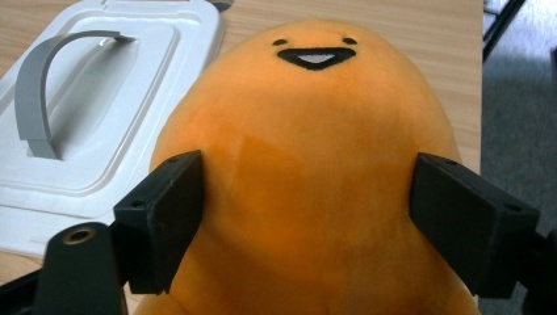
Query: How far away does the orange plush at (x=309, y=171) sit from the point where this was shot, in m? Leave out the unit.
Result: 0.086
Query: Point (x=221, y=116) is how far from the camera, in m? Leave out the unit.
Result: 0.096
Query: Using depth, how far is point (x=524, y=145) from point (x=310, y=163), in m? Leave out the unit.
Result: 1.031
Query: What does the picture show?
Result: A smiling orange plush toy sits between two black gripper fingers, with a white lid with a gray handle beside it on a wooden surface.
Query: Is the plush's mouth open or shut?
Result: The plush's mouth is open in a smile.
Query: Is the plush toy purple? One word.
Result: Orange
